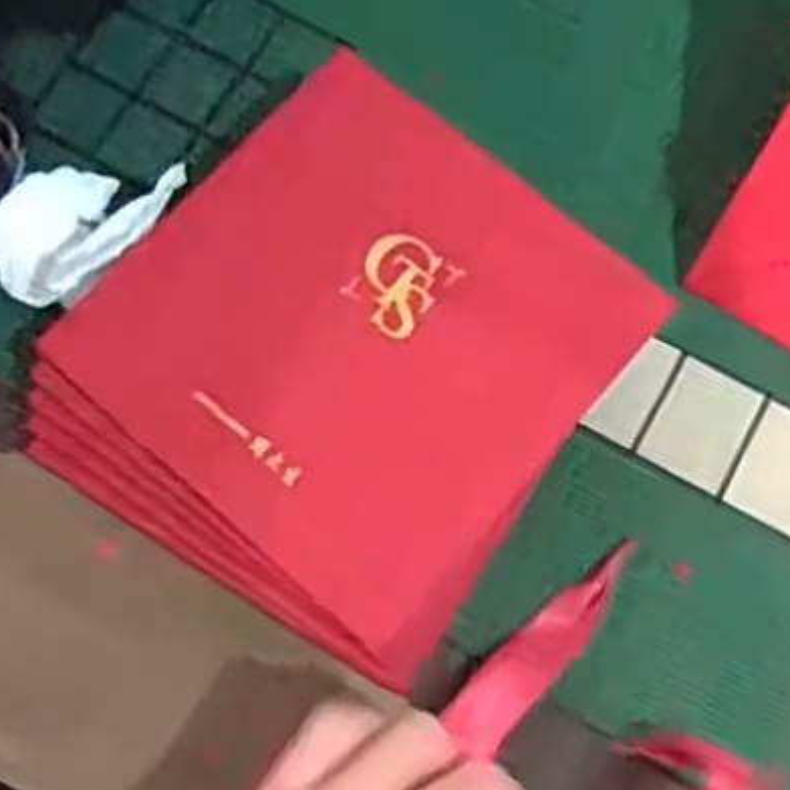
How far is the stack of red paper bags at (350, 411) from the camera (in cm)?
39.0
